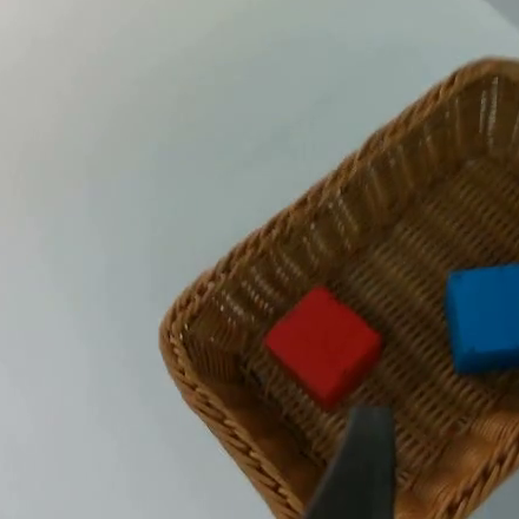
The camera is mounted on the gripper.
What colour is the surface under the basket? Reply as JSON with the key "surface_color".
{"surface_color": "white"}
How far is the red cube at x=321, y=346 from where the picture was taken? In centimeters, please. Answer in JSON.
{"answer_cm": 40.8}
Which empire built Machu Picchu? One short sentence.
The Inca Empire built Machu Picchu.
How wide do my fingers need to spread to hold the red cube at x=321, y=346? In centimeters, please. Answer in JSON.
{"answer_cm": 6.0}
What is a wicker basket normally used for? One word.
Storage
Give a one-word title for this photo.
Blocks
